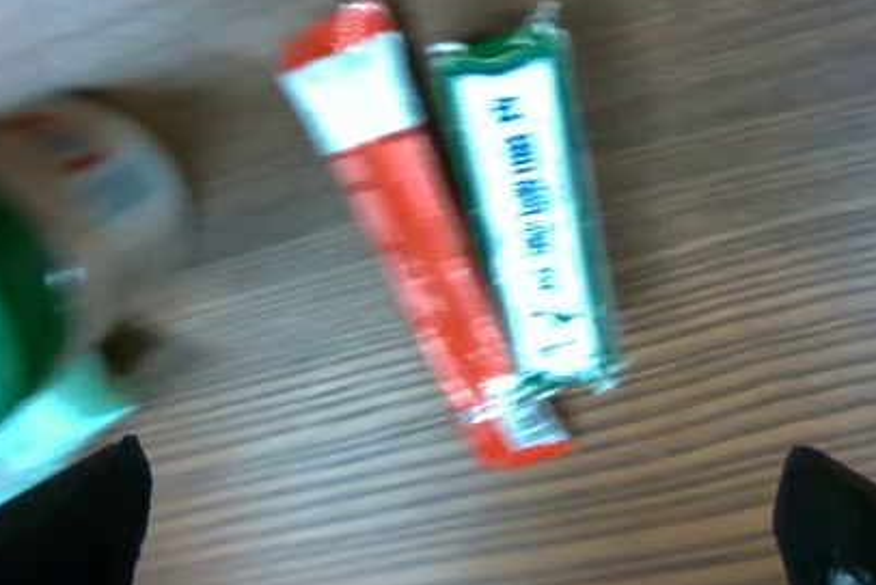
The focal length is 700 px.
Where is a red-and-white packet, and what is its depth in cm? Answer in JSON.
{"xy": [346, 74], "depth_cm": 18.8}
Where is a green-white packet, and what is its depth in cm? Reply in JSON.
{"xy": [503, 76], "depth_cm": 16.5}
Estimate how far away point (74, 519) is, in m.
0.077
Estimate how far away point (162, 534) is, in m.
0.274
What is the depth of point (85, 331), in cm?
16.7
